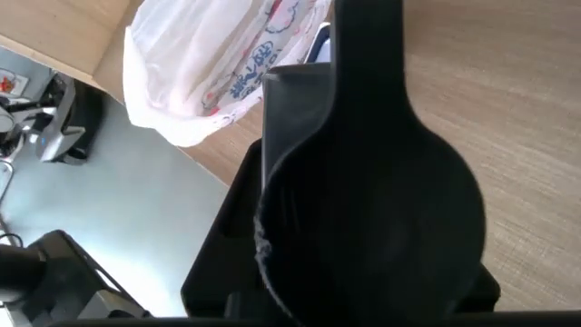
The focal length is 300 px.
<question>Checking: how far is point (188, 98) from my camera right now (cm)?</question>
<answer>49.8</answer>
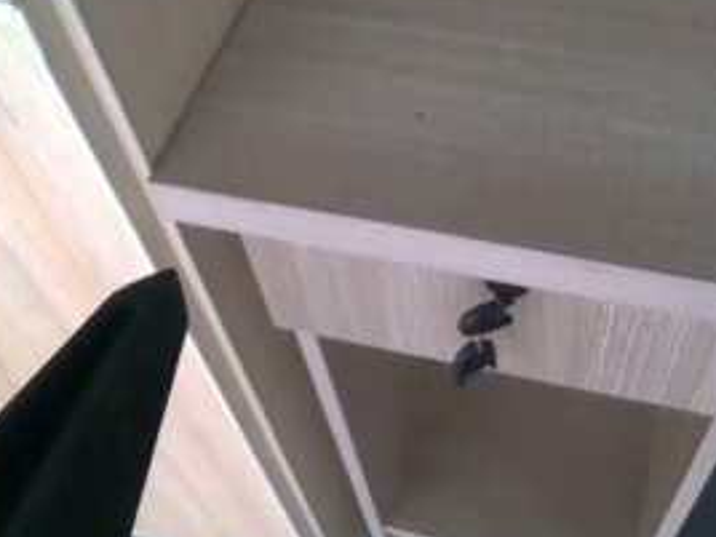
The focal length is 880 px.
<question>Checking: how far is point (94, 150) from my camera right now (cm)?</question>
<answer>41.1</answer>
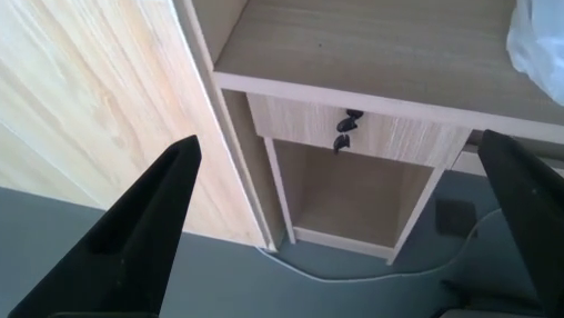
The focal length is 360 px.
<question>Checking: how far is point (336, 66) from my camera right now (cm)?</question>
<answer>43.7</answer>
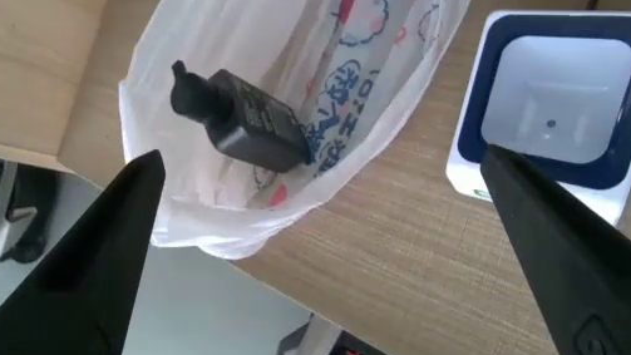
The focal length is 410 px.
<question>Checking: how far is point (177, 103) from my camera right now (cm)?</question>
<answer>28.8</answer>
